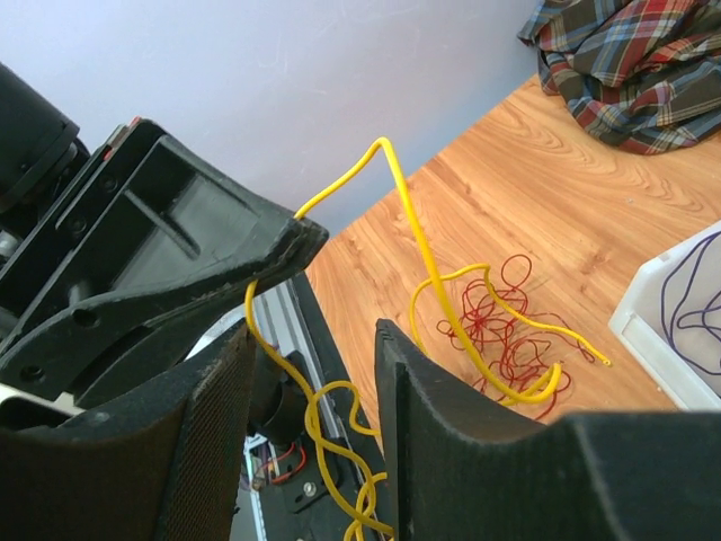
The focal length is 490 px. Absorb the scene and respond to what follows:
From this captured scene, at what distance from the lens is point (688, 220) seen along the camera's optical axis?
46.2 centimetres

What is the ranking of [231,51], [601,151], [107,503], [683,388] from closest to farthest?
[107,503], [683,388], [601,151], [231,51]

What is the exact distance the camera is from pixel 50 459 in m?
0.042

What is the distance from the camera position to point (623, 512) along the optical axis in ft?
0.101

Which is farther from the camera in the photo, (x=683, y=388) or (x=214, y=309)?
(x=683, y=388)

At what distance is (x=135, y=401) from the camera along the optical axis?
82 millimetres

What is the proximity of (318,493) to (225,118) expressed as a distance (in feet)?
1.594

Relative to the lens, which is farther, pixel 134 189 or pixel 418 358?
pixel 134 189

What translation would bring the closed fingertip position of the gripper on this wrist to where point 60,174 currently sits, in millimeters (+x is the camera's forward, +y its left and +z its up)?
(70, 127, 64)

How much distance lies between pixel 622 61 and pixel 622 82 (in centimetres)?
2.4

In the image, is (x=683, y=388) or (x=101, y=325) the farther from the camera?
(x=683, y=388)

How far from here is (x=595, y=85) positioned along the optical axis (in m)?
0.603

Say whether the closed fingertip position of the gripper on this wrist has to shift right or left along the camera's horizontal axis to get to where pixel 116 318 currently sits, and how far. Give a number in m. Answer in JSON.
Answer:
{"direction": "left", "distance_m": 0.064}

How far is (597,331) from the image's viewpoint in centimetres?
44.8

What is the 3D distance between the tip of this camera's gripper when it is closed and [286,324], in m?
0.566

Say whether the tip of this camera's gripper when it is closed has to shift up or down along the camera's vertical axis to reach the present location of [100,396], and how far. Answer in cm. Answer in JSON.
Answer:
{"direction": "down", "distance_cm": 2.8}

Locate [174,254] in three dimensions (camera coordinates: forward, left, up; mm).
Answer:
(151, 59, 5)

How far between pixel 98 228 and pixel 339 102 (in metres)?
0.583

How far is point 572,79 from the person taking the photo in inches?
24.29

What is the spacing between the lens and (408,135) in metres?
0.756

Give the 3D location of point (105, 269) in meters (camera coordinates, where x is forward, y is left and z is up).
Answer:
(0.164, 0.089, 0.000)

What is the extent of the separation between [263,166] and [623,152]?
18.30 inches

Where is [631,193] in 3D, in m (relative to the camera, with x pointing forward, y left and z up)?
(0.513, -0.280, 0.080)

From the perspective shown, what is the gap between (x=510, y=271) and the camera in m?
0.540

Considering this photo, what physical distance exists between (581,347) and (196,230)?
0.399 metres

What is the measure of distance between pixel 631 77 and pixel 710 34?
79 millimetres

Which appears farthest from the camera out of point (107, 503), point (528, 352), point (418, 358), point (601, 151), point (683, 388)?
point (601, 151)
